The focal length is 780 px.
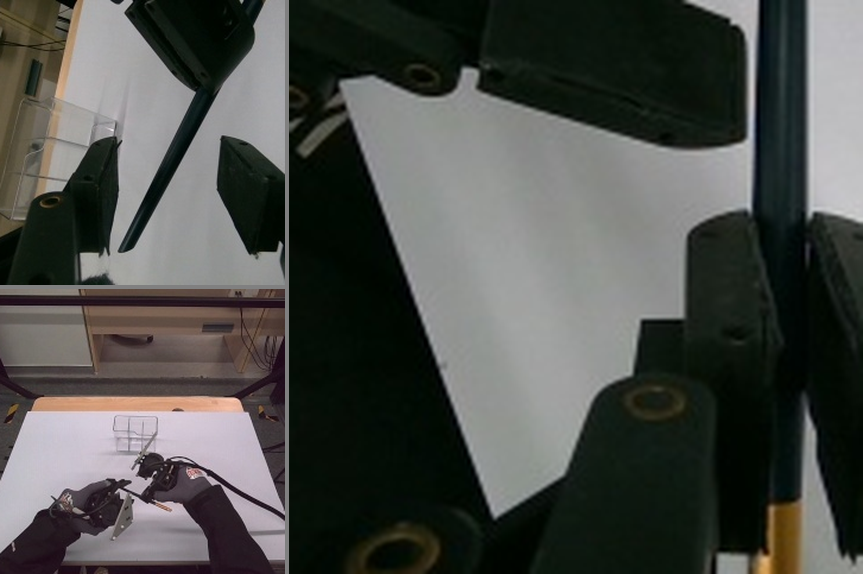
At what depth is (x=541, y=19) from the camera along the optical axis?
0.372 feet

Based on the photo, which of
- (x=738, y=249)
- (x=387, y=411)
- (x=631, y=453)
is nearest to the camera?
(x=631, y=453)

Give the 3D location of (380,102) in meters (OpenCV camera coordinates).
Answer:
(-0.058, -0.056, 0.245)

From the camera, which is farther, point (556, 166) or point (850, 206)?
point (556, 166)

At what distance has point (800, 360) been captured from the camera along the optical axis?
0.092 m

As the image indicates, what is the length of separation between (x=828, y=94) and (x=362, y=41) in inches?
5.13

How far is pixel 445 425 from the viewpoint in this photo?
26.6 cm

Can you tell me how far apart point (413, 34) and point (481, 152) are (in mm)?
122

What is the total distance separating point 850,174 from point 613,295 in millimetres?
73

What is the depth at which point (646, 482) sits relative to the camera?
6.2cm

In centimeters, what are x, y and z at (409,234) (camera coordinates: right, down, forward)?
(-4.8, -1.6, 24.2)

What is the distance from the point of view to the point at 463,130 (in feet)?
0.772

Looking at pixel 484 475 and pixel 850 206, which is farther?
pixel 484 475

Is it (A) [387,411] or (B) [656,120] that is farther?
(A) [387,411]

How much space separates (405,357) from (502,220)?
2.78 inches

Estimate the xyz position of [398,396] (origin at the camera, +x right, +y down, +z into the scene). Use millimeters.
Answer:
(-56, 35, 270)

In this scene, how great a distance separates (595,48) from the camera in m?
0.115

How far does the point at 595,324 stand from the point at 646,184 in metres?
0.042

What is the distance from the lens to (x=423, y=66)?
11.4 centimetres

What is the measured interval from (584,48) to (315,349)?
0.194 m

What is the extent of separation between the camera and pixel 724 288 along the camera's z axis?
3.22 inches

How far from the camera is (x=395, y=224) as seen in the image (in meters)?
0.244

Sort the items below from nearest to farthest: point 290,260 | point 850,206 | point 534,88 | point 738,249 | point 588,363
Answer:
point 738,249 → point 534,88 → point 850,206 → point 588,363 → point 290,260
